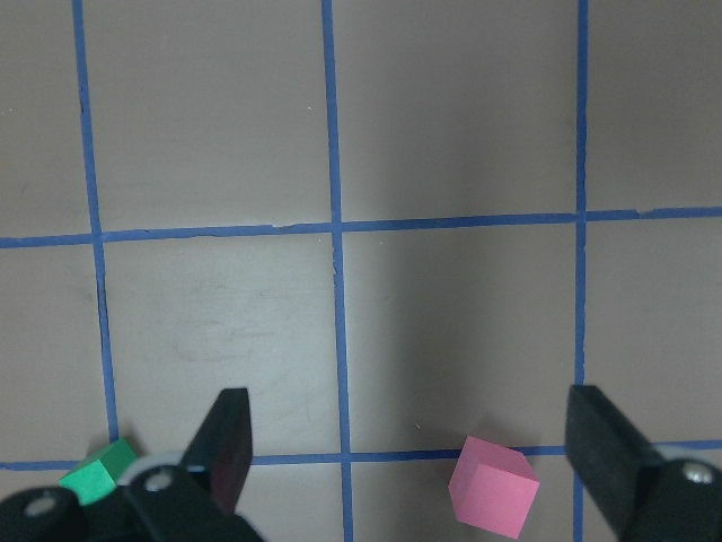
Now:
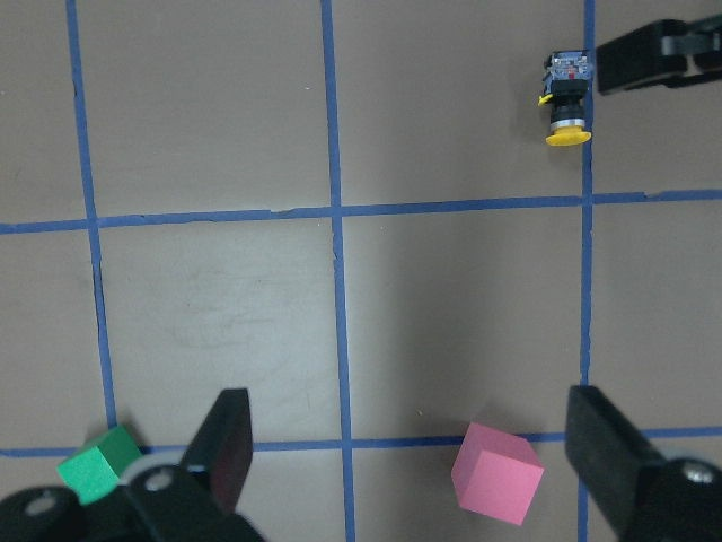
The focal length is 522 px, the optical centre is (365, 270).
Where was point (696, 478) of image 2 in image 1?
on the gripper
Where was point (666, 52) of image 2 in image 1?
moved
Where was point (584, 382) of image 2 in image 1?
hidden
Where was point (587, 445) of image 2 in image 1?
on the gripper
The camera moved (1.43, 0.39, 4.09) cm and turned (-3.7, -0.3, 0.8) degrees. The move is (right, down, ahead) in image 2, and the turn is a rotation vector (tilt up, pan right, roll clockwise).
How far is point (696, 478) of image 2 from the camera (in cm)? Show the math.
Match in image 1: it moves with the camera, so can't triangulate
Estimated depth ≈ 9.7 cm
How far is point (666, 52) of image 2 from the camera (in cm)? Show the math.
Match in image 1: it moved, so can't triangulate
Estimated depth ≈ 29.2 cm
